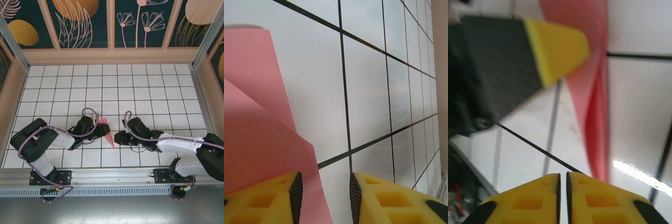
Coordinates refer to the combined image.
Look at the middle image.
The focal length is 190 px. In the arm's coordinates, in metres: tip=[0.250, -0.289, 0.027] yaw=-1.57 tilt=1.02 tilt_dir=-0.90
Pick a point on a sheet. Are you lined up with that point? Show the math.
Sheet: pixel (230, 130)
Spot straight below the gripper: (301, 175)
Offset right in the image ≈ -0.041 m
Offset up in the image ≈ 0.025 m
Image right, in the arm's axes = (cos(yaw), sin(yaw)) = (cos(-1.57), sin(-1.57)) = (0.001, -1.000)
Image up, in the arm's axes = (-sin(yaw), cos(yaw)) = (1.000, 0.001)
Move = offset right × image right + offset up × image up = -0.041 × (0.001, -1.000) + 0.025 × (1.000, 0.001) = (0.025, 0.041) m
Goal = tip + move = (0.250, -0.289) + (0.025, 0.041) = (0.275, -0.248) m
Length of the move = √(0.025² + 0.041²) = 0.048 m
Lined up (within 0.02 m)? 0.048 ≥ 0.02, so no
